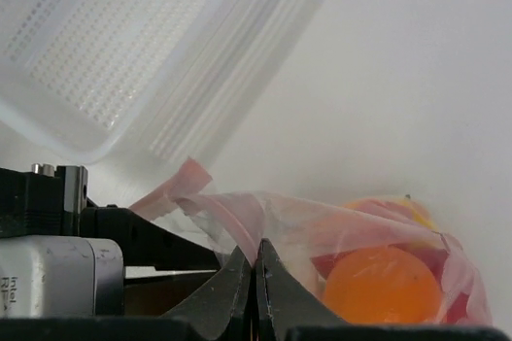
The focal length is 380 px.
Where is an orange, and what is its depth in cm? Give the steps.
Location: (379, 285)
Opposite edges: (325, 286), (437, 284)
Span in pixels = √((437 − 325)² + (286 − 284)²) = 112 px
True span ≈ 8.2 cm
Depth = focal length × true span ÷ span in pixels = 380 × 8.2 ÷ 112 = 27.8 cm
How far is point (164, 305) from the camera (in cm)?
17.2
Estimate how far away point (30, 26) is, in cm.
48.6
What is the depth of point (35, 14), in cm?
48.9
